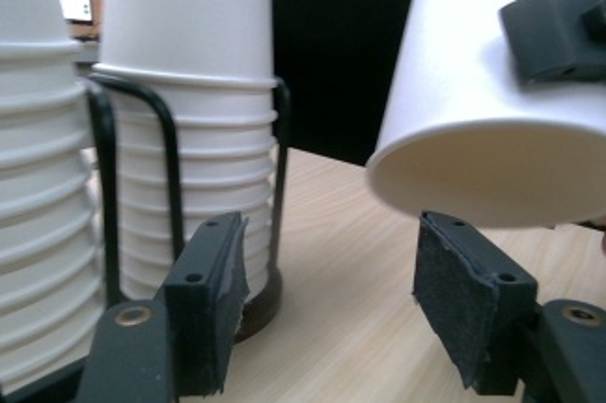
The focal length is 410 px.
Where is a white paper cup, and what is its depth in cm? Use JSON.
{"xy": [192, 34], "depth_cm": 16.4}
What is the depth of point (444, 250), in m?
0.088
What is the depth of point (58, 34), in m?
0.126
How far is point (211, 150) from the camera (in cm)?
17.9
